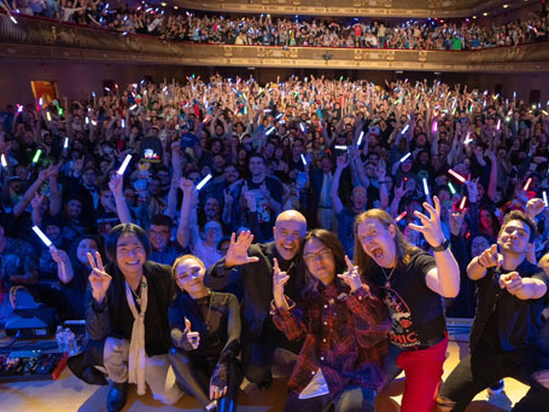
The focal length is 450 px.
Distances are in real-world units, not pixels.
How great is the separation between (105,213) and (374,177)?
294 cm

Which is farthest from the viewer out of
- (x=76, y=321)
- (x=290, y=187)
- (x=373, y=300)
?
(x=290, y=187)

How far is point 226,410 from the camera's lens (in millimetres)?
2535

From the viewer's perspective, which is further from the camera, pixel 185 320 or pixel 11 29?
pixel 11 29

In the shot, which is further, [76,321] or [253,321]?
[76,321]

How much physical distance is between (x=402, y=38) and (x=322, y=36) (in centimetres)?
376

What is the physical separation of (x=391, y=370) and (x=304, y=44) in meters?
21.1

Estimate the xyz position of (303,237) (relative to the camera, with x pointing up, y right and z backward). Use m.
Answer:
(-0.19, 0.19, -2.72)

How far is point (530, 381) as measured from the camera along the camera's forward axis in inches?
88.1

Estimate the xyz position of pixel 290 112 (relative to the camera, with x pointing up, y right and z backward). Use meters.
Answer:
(2.27, 0.46, -11.44)

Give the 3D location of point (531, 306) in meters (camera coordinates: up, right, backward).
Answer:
(-0.57, 1.46, -2.33)

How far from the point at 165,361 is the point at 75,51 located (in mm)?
12758

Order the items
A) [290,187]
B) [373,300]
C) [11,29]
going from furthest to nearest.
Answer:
[11,29]
[290,187]
[373,300]

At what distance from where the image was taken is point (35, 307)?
12.5ft

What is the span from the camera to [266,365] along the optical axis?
9.39 feet

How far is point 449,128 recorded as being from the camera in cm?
823

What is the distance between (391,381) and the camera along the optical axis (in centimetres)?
299

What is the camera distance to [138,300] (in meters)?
2.85

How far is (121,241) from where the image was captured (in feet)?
9.16

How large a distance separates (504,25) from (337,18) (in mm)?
9671

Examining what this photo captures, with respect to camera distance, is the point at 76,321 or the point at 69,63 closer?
the point at 76,321

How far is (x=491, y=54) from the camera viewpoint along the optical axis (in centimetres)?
1694

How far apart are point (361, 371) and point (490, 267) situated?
3.22ft
